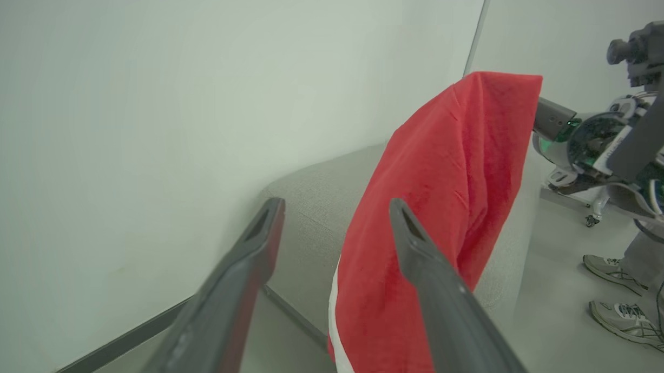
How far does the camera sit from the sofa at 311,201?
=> about 54.2 cm
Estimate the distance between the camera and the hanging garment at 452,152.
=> about 20.9 cm
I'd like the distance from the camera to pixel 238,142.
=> about 56.7 cm
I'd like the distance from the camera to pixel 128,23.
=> about 35.0 cm
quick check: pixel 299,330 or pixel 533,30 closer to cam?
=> pixel 299,330
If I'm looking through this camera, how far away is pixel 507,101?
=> about 21.1 cm
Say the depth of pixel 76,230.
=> about 39.2 cm
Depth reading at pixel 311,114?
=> about 70.2 cm
